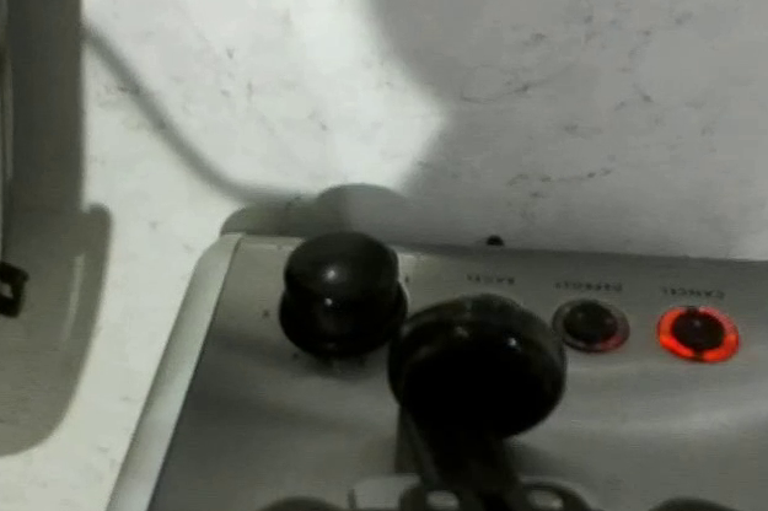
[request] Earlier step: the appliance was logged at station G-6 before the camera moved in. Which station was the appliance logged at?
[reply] Station G-6
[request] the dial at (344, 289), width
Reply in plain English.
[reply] Something like 0.028 meters.
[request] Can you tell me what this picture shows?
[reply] It shows the top of a silver appliance, probably a toaster, with black knobs and round buttons, sitting on a pale speckled surface.
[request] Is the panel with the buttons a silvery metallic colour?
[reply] Yes, it's silvery.
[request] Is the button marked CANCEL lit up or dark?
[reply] The button marked CANCEL is lit up.
